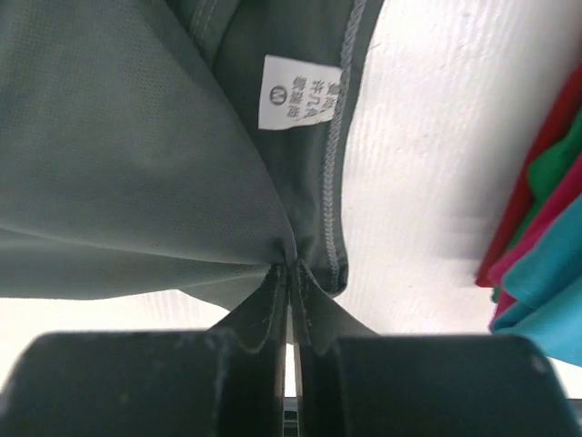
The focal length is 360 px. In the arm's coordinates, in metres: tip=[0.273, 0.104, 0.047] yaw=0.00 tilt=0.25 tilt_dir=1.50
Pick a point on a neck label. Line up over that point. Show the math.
Neck label: pixel (300, 94)
Where the gripper would land: (288, 239)
Gap right in the image ~ 0.005 m
Gap up in the image ~ 0.064 m
Image right, in the arm's axes = (cos(yaw), sin(yaw)) = (cos(0.00), sin(0.00)) = (1.000, 0.000)
Image up, in the arm's axes = (-sin(yaw), cos(yaw)) = (0.000, 1.000)
Move = gap right * image right + gap up * image up = 0.005 * (1.000, 0.000) + 0.064 * (0.000, 1.000) = (0.005, 0.064) m
Goal = tip + move = (0.273, 0.104) + (0.005, 0.064) = (0.278, 0.168) m
Distance to move = sqrt(0.005**2 + 0.064**2) = 0.064 m
Lined up before the move (within 0.02 m)? 0.064 >= 0.02, so no
